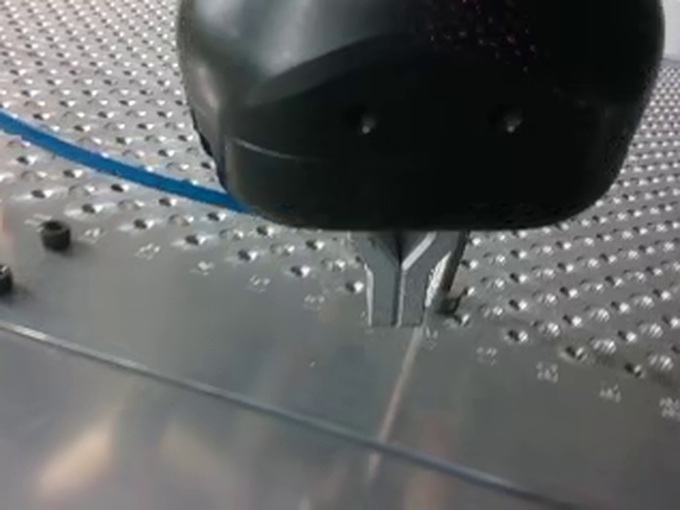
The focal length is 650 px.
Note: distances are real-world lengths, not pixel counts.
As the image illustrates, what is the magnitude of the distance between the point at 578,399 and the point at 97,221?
6.90 inches

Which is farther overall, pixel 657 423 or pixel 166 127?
pixel 166 127

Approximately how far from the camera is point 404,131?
8.1 centimetres

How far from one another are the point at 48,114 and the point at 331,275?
163 mm

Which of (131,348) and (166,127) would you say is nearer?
(131,348)

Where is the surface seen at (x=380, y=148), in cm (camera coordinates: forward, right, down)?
(8.3, 0.5, -1.3)

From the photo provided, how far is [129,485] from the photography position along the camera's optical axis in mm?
147

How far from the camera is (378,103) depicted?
0.257 ft

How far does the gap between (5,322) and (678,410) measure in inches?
8.17

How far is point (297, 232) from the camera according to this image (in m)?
0.26

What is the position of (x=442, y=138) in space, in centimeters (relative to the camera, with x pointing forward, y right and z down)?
(8.2, 1.3, -1.5)

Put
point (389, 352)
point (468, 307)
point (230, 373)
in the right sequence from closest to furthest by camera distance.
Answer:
point (230, 373)
point (389, 352)
point (468, 307)

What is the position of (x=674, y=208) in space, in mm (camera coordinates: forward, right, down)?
(356, 182, -25)

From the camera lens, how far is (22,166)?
10.21 inches

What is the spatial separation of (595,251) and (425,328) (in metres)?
0.11

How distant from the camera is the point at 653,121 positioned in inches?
19.54

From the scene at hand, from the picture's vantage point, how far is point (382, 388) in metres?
0.19

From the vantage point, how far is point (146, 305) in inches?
7.95

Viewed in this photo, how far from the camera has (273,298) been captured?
21.8cm

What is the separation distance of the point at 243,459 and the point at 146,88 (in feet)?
0.83

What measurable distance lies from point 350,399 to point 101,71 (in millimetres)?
264

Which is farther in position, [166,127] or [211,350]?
[166,127]

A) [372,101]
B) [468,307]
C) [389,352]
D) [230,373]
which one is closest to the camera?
[372,101]
